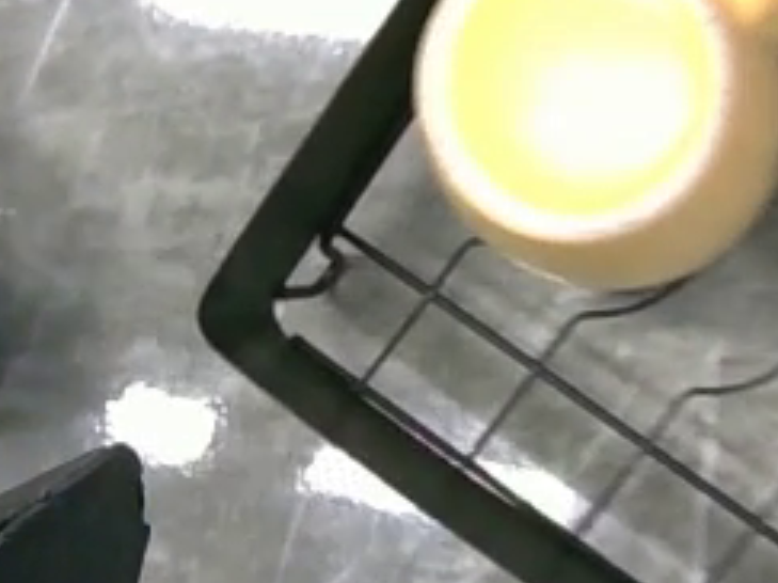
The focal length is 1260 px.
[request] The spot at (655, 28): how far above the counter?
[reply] Its height is 130 mm.
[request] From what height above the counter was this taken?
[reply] The camera is at 354 mm.
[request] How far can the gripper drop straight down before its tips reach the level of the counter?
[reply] The drop is 209 mm.
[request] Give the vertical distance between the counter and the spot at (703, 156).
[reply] It's 127 mm up.
